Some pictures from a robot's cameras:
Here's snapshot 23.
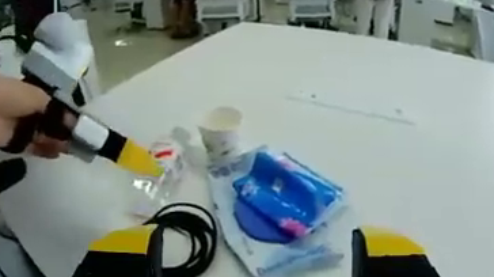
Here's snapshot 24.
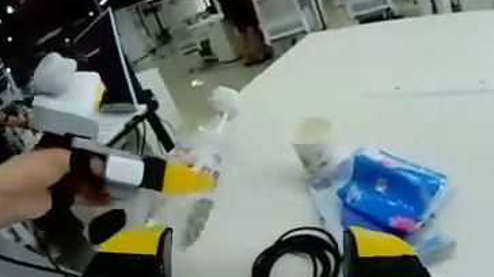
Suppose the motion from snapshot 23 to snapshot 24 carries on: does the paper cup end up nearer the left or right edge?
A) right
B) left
A
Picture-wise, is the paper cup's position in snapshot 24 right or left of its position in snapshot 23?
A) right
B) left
A
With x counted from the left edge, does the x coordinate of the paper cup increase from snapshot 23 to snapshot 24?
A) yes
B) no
A
